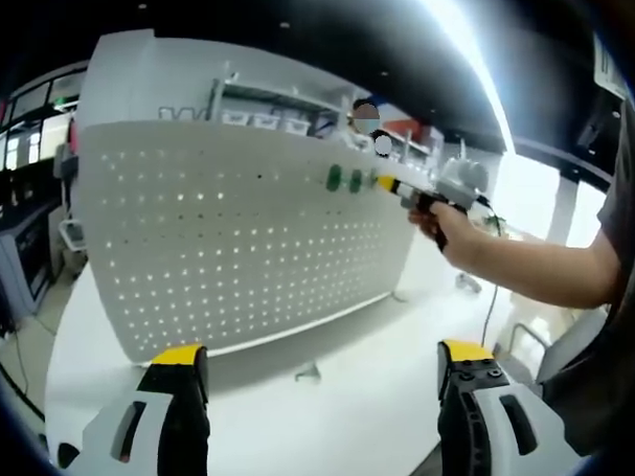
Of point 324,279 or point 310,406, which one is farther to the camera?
point 324,279

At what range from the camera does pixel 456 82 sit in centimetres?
213.8

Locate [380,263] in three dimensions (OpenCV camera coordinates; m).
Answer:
(0.158, 0.063, 0.542)

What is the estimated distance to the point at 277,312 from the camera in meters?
0.391

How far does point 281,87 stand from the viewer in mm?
2462

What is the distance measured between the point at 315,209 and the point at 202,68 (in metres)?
2.791

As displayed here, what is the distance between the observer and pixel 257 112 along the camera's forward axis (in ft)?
7.869

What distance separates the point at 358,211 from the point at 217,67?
2802mm

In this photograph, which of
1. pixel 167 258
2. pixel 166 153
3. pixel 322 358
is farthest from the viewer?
pixel 322 358

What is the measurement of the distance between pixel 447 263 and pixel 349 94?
250.9 cm

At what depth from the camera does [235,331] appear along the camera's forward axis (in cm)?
34.7

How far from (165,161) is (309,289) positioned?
327 millimetres

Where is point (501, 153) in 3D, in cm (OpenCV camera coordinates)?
(425.4, -199.6, 354.1)

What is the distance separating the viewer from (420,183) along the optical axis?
534 mm

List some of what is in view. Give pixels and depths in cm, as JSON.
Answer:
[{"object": "tabletop", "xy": [338, 405], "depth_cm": 28.4}]

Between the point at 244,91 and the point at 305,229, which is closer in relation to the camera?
the point at 305,229

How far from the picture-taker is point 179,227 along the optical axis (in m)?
0.237

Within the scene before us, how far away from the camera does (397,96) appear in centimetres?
317.7
